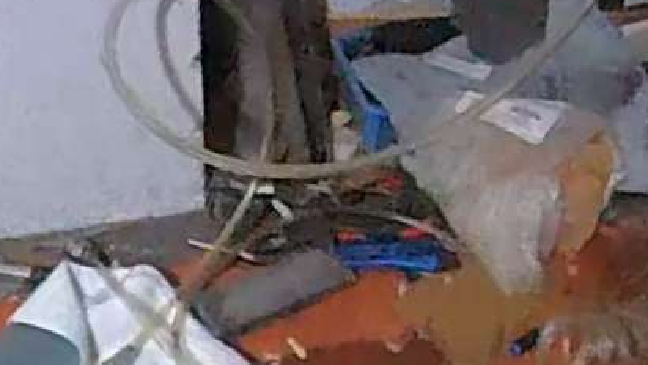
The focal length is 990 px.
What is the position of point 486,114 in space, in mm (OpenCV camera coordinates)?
(165, -69, 991)

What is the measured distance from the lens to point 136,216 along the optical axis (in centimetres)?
100.1

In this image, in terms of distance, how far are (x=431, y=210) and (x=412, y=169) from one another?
0.152 feet

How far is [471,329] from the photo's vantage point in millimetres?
953

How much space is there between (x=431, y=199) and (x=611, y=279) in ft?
0.63

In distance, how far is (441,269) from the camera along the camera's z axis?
0.97 meters

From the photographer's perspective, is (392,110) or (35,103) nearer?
(35,103)

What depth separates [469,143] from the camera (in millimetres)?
988

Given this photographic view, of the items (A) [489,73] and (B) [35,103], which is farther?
(A) [489,73]

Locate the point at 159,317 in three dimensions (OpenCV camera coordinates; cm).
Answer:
(-14.5, 11.9, 89.8)

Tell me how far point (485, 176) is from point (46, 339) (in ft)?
1.43

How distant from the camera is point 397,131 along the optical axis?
1017mm

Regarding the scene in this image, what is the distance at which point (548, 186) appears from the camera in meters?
0.94

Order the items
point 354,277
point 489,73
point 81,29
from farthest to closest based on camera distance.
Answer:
point 489,73 > point 354,277 > point 81,29

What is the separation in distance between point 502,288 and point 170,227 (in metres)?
0.33

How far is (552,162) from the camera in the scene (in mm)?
992

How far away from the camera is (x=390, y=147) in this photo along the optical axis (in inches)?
39.87

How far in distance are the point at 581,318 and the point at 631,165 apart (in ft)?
0.73

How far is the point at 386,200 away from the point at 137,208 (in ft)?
0.81

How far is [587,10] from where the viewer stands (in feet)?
3.95

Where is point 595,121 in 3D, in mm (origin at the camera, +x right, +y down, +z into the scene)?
(292, -65, 1047)

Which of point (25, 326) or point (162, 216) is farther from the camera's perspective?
point (162, 216)

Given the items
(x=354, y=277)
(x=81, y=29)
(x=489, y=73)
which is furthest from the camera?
(x=489, y=73)
